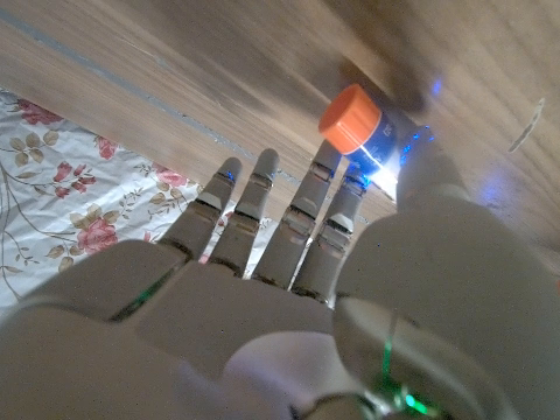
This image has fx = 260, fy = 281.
Prompt: Ranking the spot at pixel (107, 174) and the spot at pixel (487, 90) by distance from the camera, which comes out farther? Tell me briefly.
Response: The spot at pixel (107, 174) is further away.

Prompt: Between the spot at pixel (260, 233) and the spot at pixel (320, 77), what's closest to the camera? Tell me briefly.
Response: The spot at pixel (320, 77) is closest.

Prompt: If I'm looking through this camera, how far away is the spot at pixel (42, 159)? Tell me briefly.
Response: I'd say 40.9 centimeters.

Prompt: How far does the camera sit from the spot at pixel (491, 48)? Tell me briefly.
Response: 9.3 centimeters from the camera.

Prompt: Where along the depth axis is the spot at pixel (182, 183), counting from the camera? Tell me briefly.
Response: About 48.6 centimeters.

Prompt: Can you measure the spot at pixel (107, 174) to the spot at pixel (487, 90)? Tell me briefly.
Response: Just about 49.8 centimeters.

Prompt: Can you estimate how far the spot at pixel (491, 48) is from the spot at pixel (182, 183)? Tell me briefly.
Response: About 46.8 centimeters apart.

